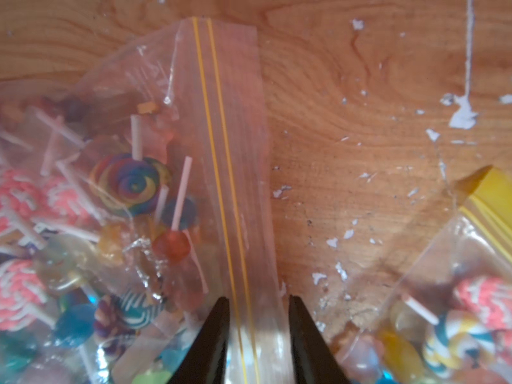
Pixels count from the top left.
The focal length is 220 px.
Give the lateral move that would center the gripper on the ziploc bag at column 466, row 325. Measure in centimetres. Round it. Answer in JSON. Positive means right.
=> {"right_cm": 9}
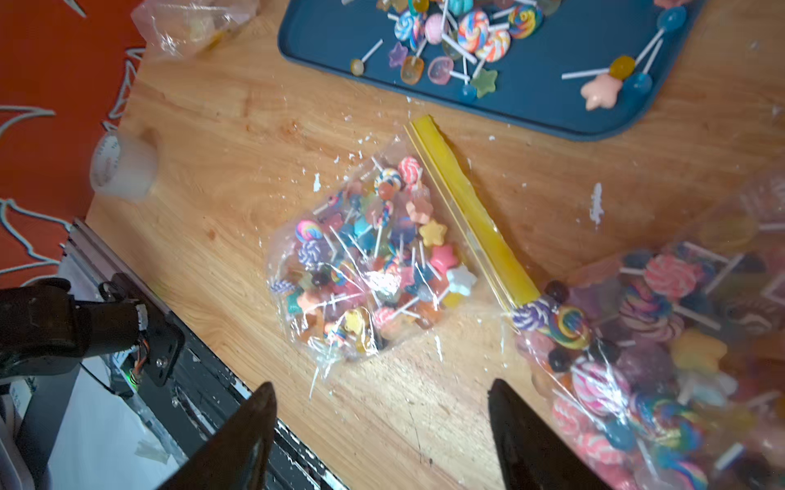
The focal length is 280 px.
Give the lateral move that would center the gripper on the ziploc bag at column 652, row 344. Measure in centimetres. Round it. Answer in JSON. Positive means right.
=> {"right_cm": 15}
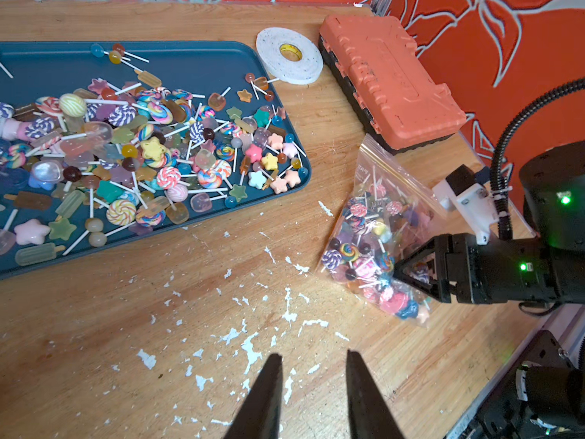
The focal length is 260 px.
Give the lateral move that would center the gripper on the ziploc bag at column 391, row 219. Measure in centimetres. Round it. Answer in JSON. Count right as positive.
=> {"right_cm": 12}
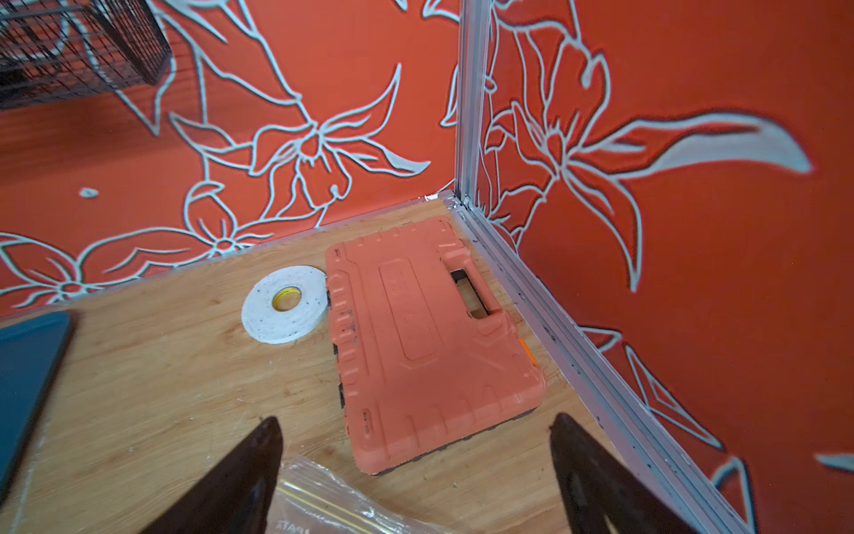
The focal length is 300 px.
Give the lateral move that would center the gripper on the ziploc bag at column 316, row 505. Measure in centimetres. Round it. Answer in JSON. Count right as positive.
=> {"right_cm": -9}
